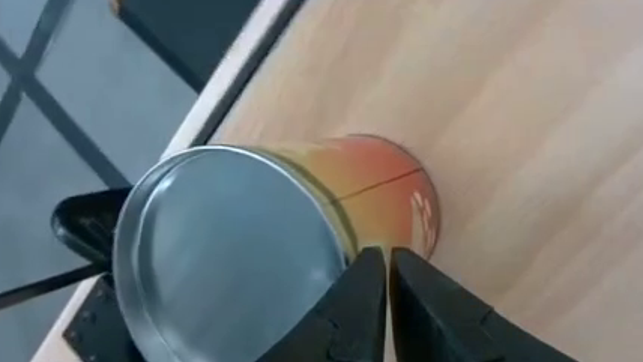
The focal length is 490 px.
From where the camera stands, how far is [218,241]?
0.434 ft

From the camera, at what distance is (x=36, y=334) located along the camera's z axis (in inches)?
62.90

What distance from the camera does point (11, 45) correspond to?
149.4cm

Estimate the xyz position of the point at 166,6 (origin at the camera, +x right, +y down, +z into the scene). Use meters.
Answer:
(-0.397, -0.447, 1.264)

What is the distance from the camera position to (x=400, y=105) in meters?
0.20

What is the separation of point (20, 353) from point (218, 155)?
1.89 metres

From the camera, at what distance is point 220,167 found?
131 millimetres

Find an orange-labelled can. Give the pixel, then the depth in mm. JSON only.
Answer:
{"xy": [251, 257], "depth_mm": 130}

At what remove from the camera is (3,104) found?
153.7cm

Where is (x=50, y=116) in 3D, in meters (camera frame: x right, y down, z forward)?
(-0.801, -0.191, 1.468)

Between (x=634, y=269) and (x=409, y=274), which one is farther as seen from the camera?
(x=634, y=269)

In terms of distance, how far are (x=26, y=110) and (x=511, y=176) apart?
1.65 m

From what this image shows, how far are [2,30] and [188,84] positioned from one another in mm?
701

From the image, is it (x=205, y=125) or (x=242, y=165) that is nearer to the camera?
(x=242, y=165)

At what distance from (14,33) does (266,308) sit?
1.69 meters

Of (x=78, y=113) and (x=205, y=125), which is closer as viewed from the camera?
(x=205, y=125)

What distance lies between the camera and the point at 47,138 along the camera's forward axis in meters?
1.48

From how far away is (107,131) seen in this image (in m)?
1.39
